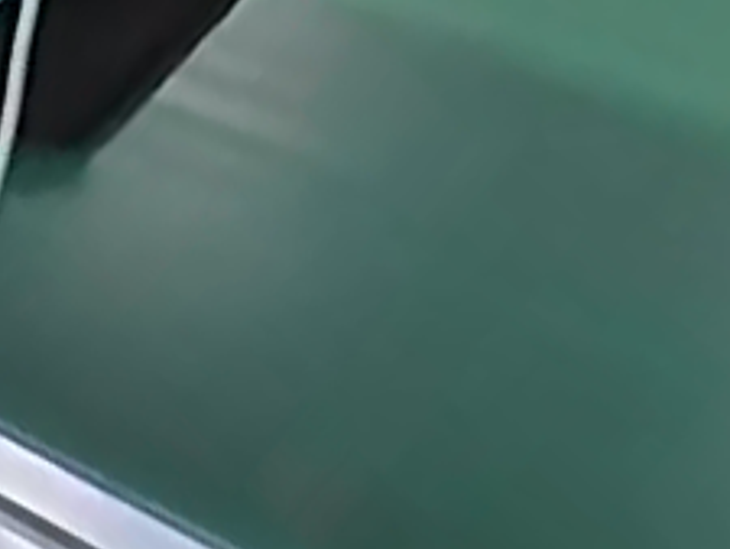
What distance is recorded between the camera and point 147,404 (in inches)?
21.84

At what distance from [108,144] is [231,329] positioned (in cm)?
7.4

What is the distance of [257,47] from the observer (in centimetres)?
66.8

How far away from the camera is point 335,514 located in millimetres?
569

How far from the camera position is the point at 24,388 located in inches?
20.97

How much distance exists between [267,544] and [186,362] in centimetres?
6.6

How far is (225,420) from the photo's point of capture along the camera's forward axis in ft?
1.865

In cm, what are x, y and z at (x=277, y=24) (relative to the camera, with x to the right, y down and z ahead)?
(-3.0, -8.6, 67.4)

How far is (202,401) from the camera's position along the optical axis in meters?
0.569

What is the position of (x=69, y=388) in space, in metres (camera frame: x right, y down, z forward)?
(-0.083, 0.032, 0.542)

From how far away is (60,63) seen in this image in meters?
0.619

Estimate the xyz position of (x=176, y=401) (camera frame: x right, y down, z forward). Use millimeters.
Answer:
(-55, 37, 562)

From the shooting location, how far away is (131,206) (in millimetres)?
603

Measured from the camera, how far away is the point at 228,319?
595mm

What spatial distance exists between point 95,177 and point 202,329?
6.1 cm

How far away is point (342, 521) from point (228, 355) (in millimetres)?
61
